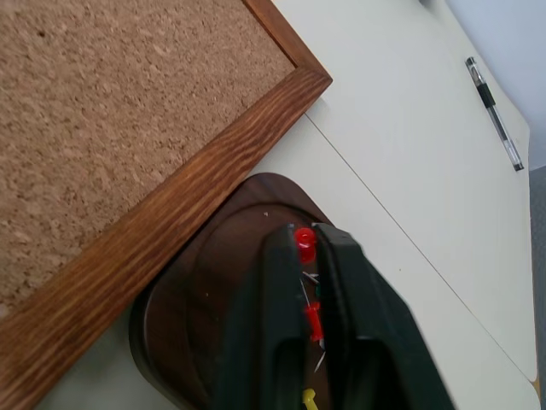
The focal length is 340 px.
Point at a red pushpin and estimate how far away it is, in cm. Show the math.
Pixel: (304, 235)
Edges: (302, 228), (311, 262)
Span in pixels = √((311 - 302)² + (262 - 228)²) = 35 px
True span ≈ 1.0 cm
Distance from the camera = focal length × true span / span in pixels = 340 × 1.0 / 35 = 9.7 cm
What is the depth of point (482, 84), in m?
0.42
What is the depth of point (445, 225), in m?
0.26
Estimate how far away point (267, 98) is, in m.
0.15
